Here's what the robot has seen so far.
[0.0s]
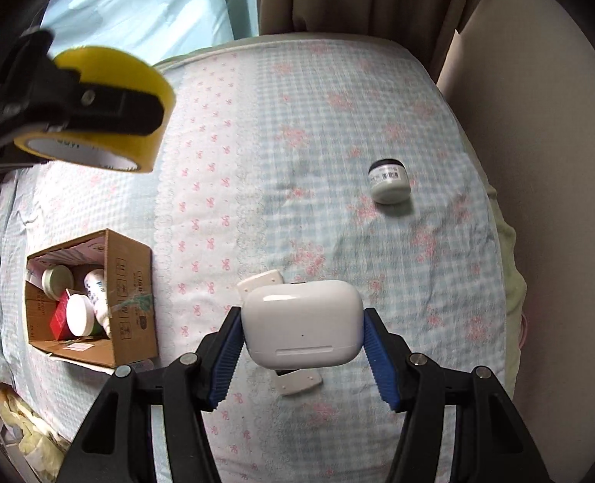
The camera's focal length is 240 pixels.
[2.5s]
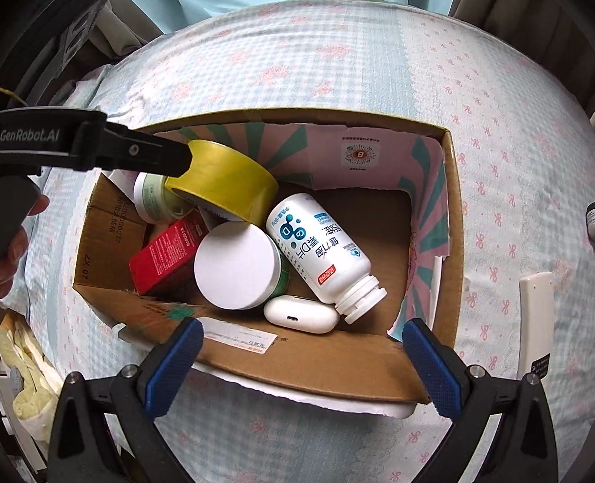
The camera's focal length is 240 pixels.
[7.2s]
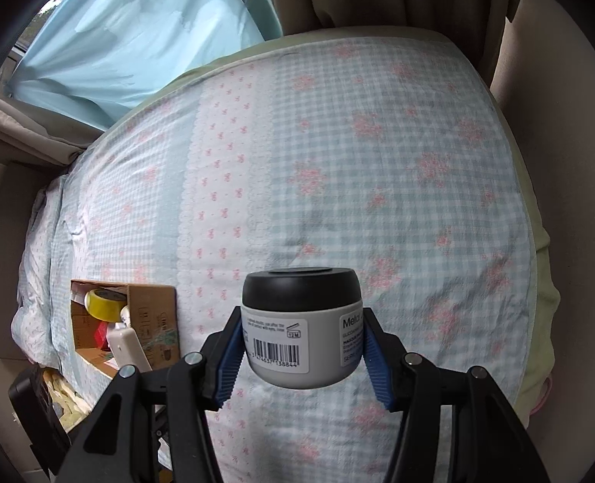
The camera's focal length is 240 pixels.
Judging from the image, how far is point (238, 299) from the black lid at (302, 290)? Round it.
0.26 metres
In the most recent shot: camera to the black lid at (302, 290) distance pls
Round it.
0.08 metres
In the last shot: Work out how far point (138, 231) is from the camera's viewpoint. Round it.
0.41 metres
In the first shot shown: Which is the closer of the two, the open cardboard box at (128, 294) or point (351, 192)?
The open cardboard box at (128, 294)
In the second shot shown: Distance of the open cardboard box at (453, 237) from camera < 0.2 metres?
Yes
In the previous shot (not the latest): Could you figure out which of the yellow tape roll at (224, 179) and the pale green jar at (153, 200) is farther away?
The pale green jar
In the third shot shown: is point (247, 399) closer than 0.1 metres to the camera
No
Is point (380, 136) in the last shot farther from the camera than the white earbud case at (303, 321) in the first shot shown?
Yes
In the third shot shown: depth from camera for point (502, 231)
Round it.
0.22 metres
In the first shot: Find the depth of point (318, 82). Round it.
0.38 metres
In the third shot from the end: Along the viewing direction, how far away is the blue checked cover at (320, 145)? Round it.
0.34 metres
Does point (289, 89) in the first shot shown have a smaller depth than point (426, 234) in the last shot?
No
